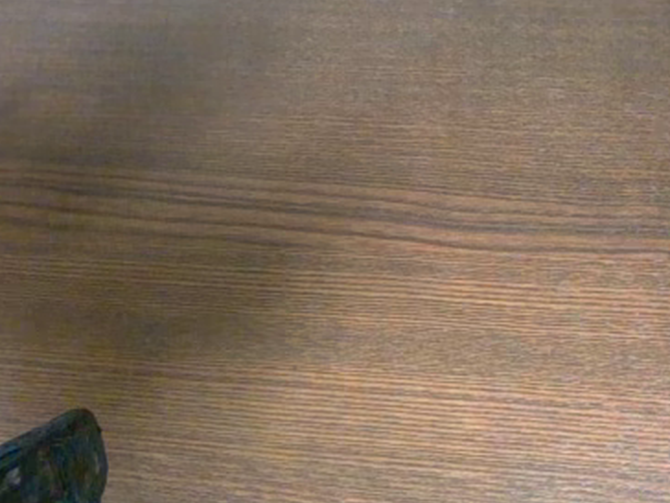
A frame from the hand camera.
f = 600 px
Euclidean distance the surface at column 459, row 304 to the surface at column 473, row 15: 179 millimetres.
depth to the surface at column 470, row 15: 344 millimetres.
depth at the surface at column 57, row 198: 332 millimetres.
